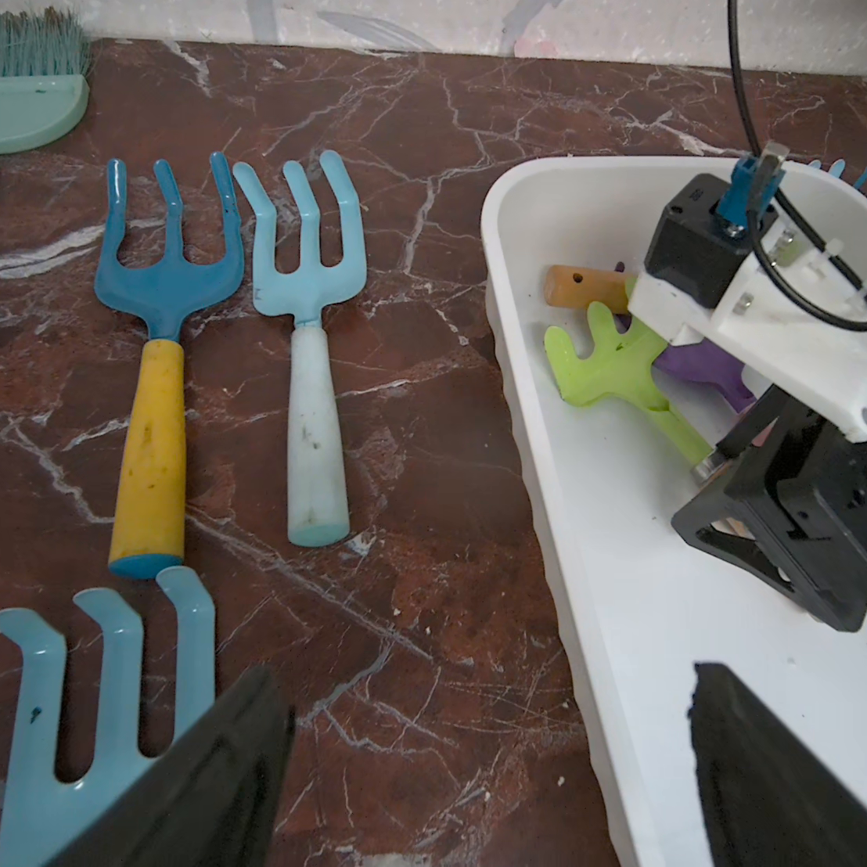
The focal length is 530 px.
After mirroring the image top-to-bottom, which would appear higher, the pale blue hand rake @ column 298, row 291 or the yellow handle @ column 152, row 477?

The yellow handle.

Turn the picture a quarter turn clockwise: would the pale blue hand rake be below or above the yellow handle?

Below.

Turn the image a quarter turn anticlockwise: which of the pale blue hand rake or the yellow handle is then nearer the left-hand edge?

The pale blue hand rake.

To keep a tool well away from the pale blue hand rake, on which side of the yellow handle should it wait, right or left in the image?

Left.

